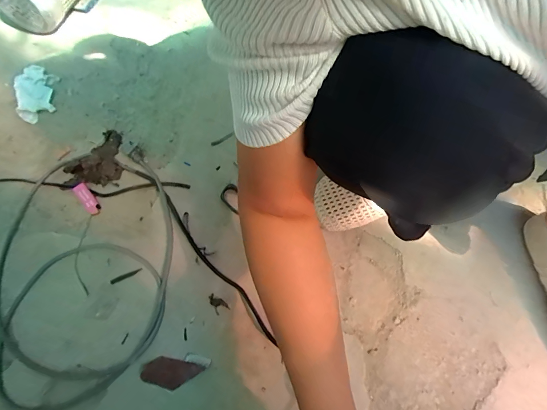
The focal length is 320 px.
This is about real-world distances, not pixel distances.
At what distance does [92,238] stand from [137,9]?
23.47 inches

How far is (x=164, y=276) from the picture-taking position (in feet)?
1.603

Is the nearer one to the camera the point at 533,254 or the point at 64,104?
the point at 533,254

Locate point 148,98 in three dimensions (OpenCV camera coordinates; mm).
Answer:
(-264, -225, 674)

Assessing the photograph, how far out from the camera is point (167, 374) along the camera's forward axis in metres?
0.432

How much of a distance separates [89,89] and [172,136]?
0.788 feet

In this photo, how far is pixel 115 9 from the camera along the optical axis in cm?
75.2

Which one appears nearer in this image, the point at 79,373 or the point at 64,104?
the point at 79,373

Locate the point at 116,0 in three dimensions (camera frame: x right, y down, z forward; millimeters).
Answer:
(-385, -502, 782)

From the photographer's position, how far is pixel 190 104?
0.640 meters

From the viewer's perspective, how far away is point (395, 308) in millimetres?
490

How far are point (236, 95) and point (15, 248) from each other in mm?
484

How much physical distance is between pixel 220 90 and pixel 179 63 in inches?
5.34

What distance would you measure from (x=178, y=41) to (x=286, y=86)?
0.687m

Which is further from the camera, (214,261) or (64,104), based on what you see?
(64,104)

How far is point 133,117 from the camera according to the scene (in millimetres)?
641

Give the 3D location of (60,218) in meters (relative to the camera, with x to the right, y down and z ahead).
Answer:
(-0.362, 0.024, 0.541)

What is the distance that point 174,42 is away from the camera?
29.82 inches

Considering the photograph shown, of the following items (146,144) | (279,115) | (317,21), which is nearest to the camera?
(317,21)

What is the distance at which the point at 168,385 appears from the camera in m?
0.429

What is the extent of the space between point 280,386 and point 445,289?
11.58 inches

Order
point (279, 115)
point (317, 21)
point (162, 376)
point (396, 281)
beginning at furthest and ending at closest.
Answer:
point (396, 281), point (162, 376), point (279, 115), point (317, 21)

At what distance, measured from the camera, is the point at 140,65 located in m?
0.707
